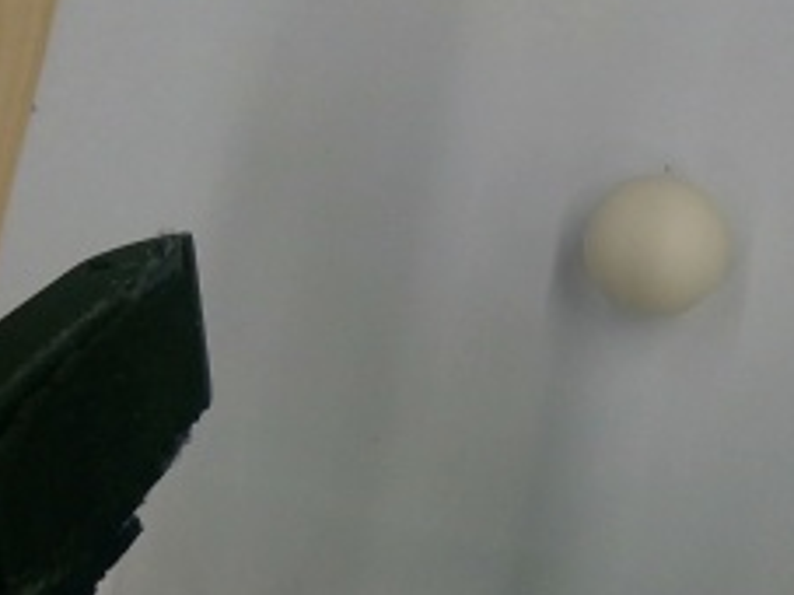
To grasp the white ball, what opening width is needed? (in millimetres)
Approximately 37 millimetres.

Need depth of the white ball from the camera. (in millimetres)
Approximately 202 millimetres.

